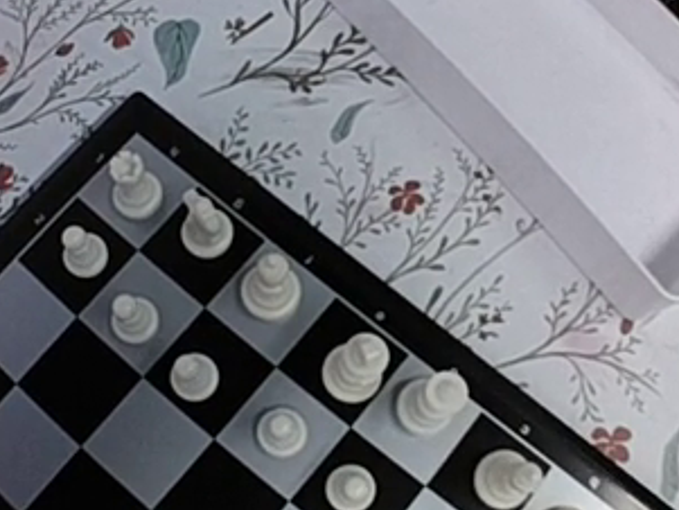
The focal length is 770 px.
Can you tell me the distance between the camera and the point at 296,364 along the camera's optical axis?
25.3 cm

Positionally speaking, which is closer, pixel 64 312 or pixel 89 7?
pixel 64 312

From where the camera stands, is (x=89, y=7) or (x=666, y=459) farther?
(x=89, y=7)

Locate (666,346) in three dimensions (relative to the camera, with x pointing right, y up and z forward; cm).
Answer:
(12.9, -3.7, 28.4)

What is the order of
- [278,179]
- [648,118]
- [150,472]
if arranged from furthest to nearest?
[648,118] → [278,179] → [150,472]

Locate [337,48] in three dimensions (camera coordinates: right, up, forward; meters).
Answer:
(-0.001, 0.086, 0.312)

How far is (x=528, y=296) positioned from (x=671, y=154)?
9.5 centimetres

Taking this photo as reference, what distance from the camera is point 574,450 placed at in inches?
9.94

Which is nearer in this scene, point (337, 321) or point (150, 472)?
point (150, 472)

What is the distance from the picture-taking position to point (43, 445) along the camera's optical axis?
0.238m

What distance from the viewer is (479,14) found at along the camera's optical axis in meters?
0.322

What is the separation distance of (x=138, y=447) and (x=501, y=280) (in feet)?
0.475

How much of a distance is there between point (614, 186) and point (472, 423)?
0.119 metres

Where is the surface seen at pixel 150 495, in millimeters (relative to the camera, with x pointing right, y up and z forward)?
(-61, -78, 236)

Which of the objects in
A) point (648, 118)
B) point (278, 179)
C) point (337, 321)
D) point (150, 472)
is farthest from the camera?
point (648, 118)

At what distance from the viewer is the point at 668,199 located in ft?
0.990

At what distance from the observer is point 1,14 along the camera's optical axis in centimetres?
30.7

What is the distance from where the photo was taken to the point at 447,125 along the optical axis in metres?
0.305

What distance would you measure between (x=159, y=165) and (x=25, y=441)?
108 millimetres

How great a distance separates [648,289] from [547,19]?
13.5 cm

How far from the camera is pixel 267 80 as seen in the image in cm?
30.5

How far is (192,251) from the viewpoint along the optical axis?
0.263 metres

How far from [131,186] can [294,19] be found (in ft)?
0.376
